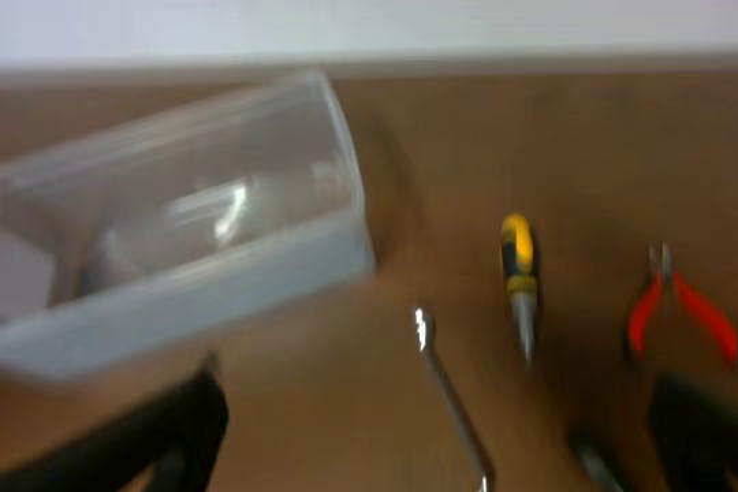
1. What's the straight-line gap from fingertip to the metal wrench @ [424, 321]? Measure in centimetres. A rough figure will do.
28 cm
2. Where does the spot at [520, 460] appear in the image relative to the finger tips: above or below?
below
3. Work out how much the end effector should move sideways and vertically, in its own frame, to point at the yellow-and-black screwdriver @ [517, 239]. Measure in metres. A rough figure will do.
right: 0.07 m, down: 0.08 m
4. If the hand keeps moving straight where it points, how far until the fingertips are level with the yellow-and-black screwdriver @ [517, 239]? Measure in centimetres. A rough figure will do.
27 cm
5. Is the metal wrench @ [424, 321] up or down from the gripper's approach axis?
down
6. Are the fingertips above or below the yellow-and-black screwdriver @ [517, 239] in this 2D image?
below
